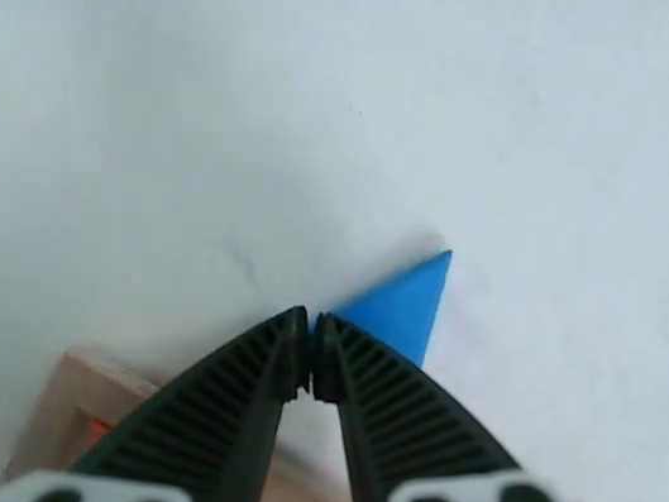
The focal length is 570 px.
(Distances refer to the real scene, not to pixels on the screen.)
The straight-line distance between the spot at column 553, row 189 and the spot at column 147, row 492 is 9.6 cm.
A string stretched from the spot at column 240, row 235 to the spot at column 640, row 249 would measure 8.6 cm.
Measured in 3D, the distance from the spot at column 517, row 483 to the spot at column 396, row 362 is 3.3 cm.
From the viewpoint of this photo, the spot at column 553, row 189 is 12.2 cm away.
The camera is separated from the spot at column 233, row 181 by 12.9 cm.
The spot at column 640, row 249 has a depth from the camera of 12.1 cm.
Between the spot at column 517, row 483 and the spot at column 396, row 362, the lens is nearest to the spot at column 517, row 483.
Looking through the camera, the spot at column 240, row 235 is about 12.9 cm away.
